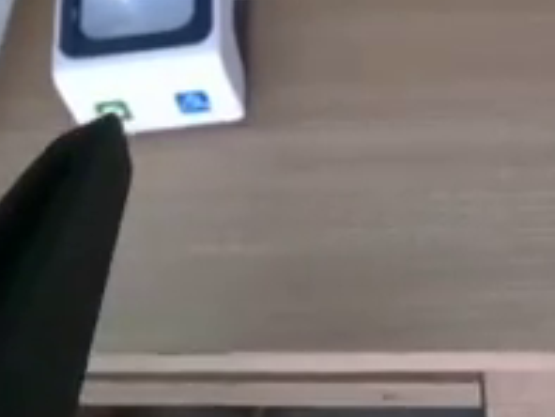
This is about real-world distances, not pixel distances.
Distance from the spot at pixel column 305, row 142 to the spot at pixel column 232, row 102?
4.5 centimeters
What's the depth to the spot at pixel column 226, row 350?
45.3 centimeters
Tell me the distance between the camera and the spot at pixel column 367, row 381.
51.3 centimeters
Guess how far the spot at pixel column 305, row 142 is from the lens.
49.6 centimeters
